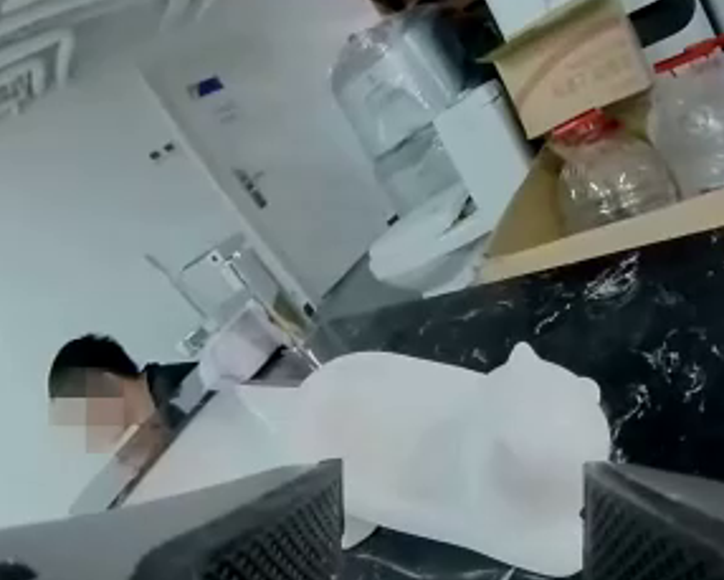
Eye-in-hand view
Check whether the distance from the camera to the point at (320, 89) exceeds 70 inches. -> yes
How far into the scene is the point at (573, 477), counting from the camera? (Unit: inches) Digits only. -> 4.7
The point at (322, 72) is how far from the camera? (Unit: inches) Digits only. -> 124.6
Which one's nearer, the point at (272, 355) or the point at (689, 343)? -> point at (689, 343)
